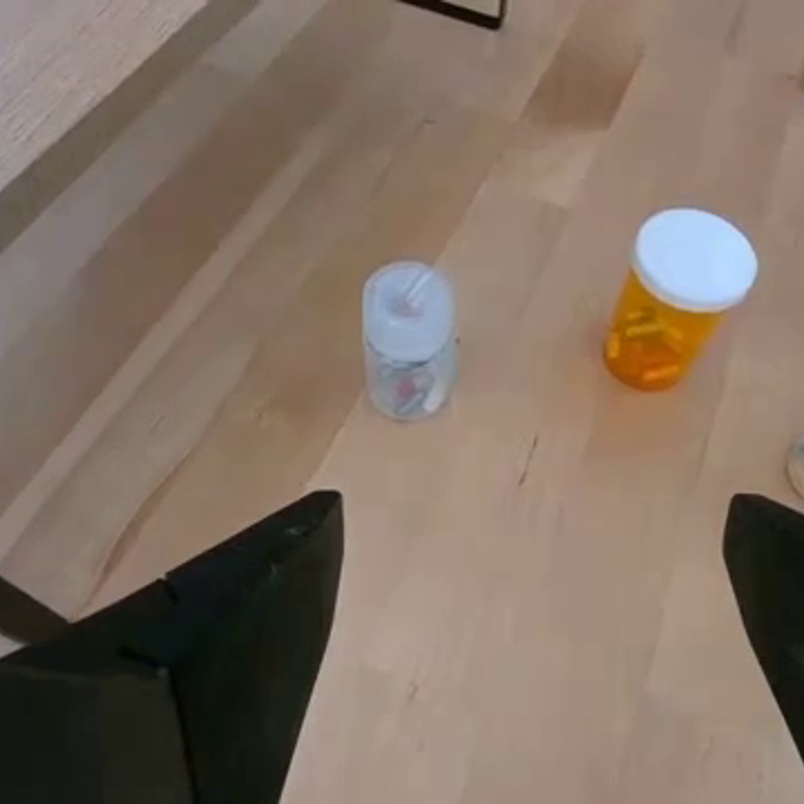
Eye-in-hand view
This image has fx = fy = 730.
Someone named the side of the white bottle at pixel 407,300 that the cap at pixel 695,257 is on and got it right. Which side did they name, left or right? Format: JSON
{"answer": "right"}

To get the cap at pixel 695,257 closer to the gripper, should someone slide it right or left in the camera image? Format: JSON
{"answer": "left"}

